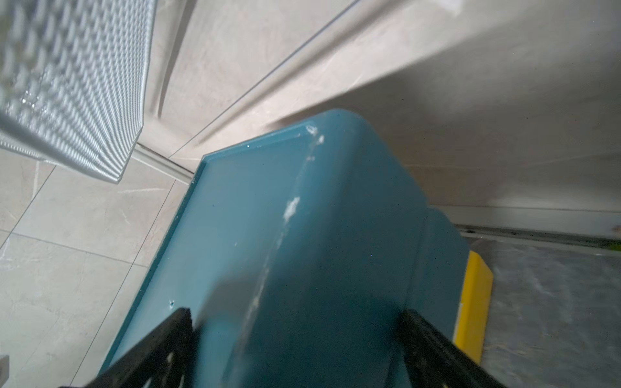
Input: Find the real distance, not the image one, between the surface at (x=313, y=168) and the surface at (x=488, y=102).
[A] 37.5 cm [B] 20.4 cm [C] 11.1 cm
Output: [C] 11.1 cm
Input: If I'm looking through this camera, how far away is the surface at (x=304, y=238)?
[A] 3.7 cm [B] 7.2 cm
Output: [B] 7.2 cm
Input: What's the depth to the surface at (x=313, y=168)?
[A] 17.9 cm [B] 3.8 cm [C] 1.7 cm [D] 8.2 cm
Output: [D] 8.2 cm
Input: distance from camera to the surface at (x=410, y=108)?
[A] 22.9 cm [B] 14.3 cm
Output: [B] 14.3 cm
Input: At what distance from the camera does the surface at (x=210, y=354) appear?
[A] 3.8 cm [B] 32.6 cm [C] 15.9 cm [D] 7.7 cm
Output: [D] 7.7 cm
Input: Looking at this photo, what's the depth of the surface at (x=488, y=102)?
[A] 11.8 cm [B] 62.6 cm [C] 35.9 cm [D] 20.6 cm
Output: [A] 11.8 cm
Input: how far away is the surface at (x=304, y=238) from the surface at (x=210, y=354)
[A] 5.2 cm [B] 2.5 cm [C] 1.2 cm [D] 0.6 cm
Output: [A] 5.2 cm
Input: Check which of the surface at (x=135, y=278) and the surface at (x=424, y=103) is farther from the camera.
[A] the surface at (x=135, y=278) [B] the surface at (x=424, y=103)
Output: [A] the surface at (x=135, y=278)
